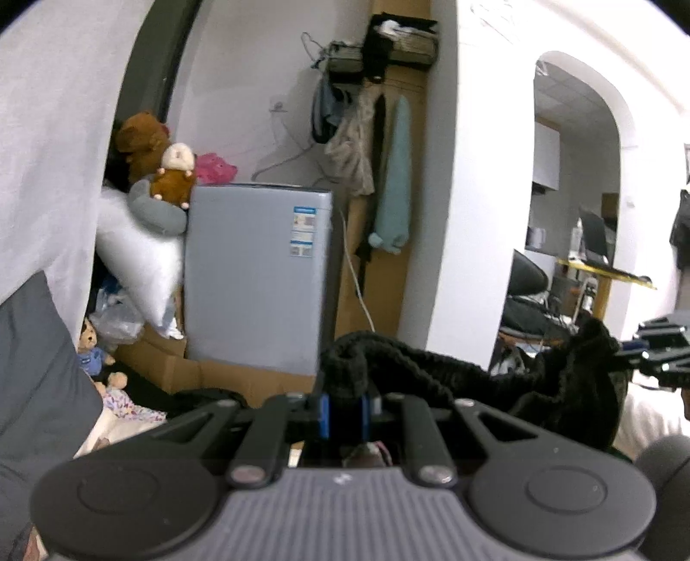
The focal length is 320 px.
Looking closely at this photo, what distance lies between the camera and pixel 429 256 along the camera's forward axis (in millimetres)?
947

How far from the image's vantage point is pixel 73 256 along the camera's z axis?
684 mm

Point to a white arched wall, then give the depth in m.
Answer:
(483,215), 0.821 m

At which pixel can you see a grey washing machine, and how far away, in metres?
(258, 280), 0.931 metres

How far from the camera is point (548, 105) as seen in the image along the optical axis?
2.234m

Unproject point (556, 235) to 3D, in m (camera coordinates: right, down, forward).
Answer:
(2.213, -0.734, 2.685)

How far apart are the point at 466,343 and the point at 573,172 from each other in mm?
3032

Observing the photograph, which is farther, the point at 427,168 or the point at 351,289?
the point at 351,289

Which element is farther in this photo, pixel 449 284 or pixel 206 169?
pixel 206 169

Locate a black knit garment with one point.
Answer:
(431, 371)

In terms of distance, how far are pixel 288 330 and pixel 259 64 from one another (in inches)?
48.72

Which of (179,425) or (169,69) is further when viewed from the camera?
(169,69)

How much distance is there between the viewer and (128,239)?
0.795m

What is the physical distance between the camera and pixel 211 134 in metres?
1.211

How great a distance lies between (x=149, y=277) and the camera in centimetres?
83.1

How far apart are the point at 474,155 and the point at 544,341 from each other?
2.354 ft

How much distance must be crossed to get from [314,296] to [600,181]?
354.2 cm

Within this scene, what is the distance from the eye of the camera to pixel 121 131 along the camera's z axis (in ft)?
2.543

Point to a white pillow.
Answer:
(142,268)

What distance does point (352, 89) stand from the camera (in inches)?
42.15

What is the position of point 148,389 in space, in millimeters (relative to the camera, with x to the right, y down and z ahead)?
(-674, 286, 923)
